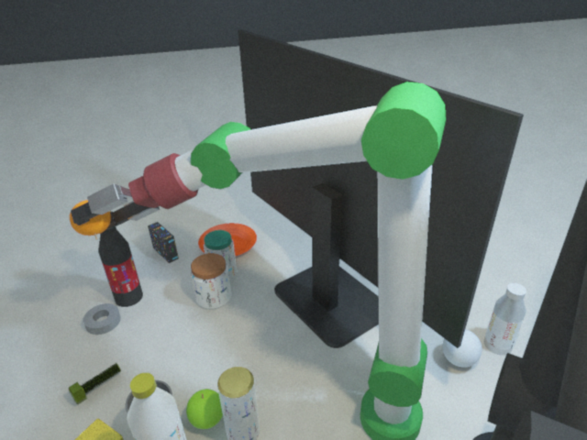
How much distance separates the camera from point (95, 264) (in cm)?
109.0

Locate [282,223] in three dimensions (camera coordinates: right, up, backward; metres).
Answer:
(-0.029, -0.009, -1.217)

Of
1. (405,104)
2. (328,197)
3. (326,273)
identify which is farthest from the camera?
(326,273)

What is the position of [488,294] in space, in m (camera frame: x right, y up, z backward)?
(0.420, -0.161, -0.971)

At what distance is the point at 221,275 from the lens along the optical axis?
92.2 cm

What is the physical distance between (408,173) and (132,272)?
2.243 feet

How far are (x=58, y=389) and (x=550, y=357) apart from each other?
0.778m

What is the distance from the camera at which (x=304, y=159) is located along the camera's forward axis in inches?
21.31

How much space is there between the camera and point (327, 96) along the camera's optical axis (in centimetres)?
73.0

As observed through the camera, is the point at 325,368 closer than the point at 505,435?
No

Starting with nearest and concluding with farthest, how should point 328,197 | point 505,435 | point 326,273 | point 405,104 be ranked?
point 405,104 < point 505,435 < point 328,197 < point 326,273

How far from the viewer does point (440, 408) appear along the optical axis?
75.1 cm

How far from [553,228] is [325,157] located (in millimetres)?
914

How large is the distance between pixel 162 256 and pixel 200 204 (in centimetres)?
25.0

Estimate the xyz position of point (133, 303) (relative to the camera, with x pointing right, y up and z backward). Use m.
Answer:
(-0.344, -0.180, -0.969)

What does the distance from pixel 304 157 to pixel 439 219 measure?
8.70 inches

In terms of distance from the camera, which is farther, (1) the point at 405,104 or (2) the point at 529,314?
(2) the point at 529,314

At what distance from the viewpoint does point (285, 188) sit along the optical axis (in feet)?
3.115

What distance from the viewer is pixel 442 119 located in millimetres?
457

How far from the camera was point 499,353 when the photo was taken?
836 millimetres

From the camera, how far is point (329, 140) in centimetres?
50.1

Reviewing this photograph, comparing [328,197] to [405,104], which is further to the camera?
[328,197]

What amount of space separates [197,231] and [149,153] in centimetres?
55.1
